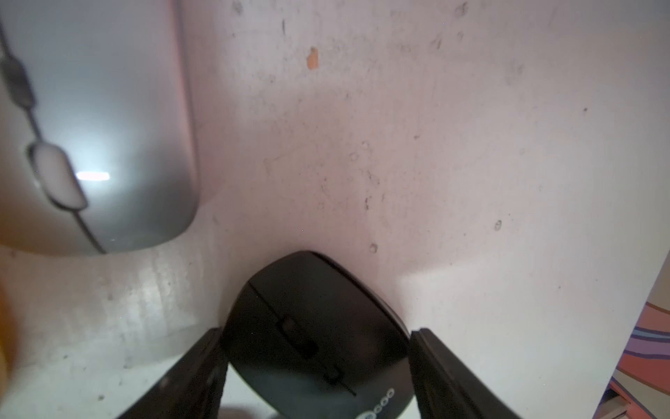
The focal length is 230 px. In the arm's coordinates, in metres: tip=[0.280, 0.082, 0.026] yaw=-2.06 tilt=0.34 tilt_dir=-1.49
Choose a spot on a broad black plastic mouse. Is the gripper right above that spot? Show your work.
Broad black plastic mouse: at (347, 365)
Where the gripper would land: (325, 343)
Offset right in the picture ~ 0.006 m
Offset up in the picture ~ -0.006 m
Picture right, in the arm's axes = (cos(yaw), sin(yaw)) = (cos(-2.06), sin(-2.06)) = (-0.470, -0.883)
Picture up, in the arm's axes = (-sin(yaw), cos(yaw)) = (0.883, -0.470)
Move = offset right * picture right + offset up * picture up = 0.006 * (-0.470, -0.883) + (-0.006) * (0.883, -0.470) = (-0.008, -0.002) m
New position = tip + move = (0.280, 0.082) + (-0.008, -0.002) = (0.272, 0.080) m
Distance to move = sqrt((-0.008)**2 + (-0.002)**2) = 0.008 m
Lined up (within 0.02 m)? 0.008 < 0.02, so yes
